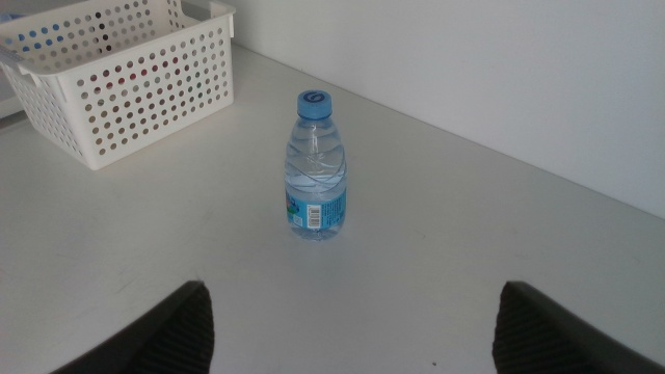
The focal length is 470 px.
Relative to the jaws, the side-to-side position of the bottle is 24 millimetres left.
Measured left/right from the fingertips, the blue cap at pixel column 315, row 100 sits 24 millimetres left.
